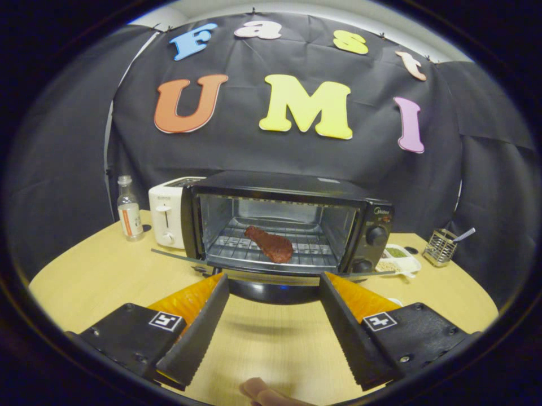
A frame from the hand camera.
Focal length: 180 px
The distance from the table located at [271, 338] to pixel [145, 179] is 0.766 metres.
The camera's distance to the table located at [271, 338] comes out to 0.183 metres.
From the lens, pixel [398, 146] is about 0.582 metres away.
